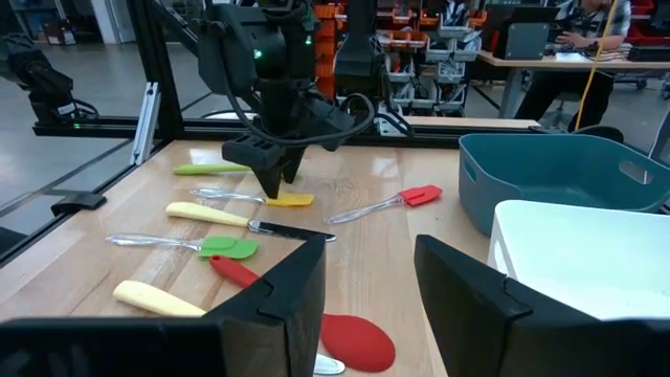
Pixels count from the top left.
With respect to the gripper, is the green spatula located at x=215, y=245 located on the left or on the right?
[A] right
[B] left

B

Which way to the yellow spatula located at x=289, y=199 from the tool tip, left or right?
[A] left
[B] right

A

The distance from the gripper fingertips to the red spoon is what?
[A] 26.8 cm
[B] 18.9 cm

B

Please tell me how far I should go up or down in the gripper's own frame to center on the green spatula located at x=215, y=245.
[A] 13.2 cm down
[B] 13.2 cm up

A

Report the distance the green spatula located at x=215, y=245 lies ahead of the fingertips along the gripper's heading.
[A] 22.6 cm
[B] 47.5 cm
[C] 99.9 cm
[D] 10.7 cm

A

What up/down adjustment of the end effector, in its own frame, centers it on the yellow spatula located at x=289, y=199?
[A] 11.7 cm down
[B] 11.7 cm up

A

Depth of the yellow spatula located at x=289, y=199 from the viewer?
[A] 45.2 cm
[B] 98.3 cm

A

